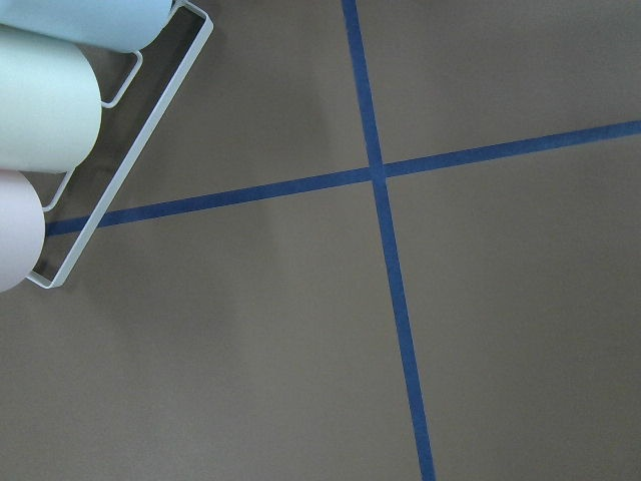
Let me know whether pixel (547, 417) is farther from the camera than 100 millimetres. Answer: yes
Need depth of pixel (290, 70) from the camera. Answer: approximately 331 millimetres
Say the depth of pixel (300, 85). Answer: approximately 331 millimetres
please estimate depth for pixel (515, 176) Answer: approximately 328 millimetres
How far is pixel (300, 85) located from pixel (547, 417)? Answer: approximately 294 millimetres
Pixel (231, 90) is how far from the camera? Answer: approximately 333 millimetres
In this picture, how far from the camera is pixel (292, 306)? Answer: approximately 335 millimetres
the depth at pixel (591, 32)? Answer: approximately 324 millimetres
